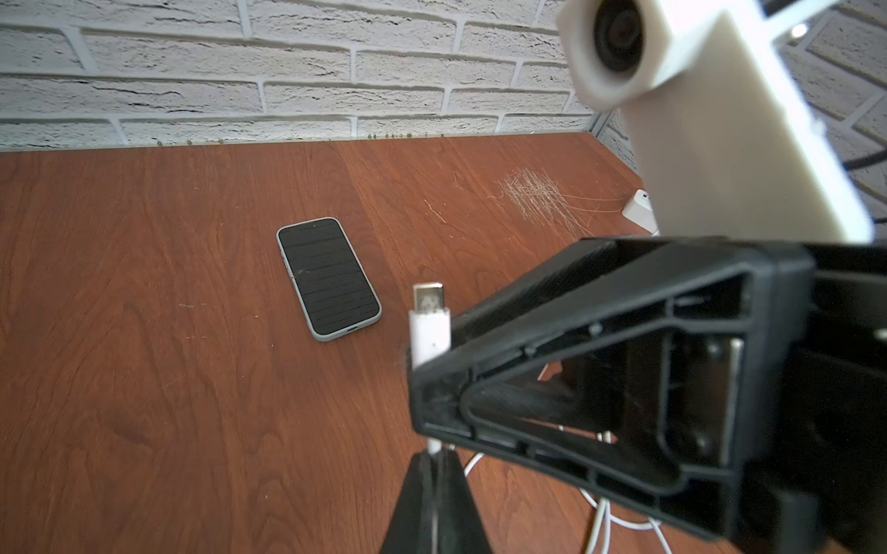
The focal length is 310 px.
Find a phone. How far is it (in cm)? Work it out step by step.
Position in the image: (334, 289)
Opposite edges: (295, 288), (359, 263)
Size in the image = sqrt((359 - 295)^2 + (288 - 263)^2) = 69 px
True size: about 7.2 cm
Distance from the camera = focal length * true size / size in the image = 310 * 7.2 / 69 = 32.3 cm
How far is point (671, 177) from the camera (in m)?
0.10
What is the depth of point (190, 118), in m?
0.44
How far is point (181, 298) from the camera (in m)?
0.30
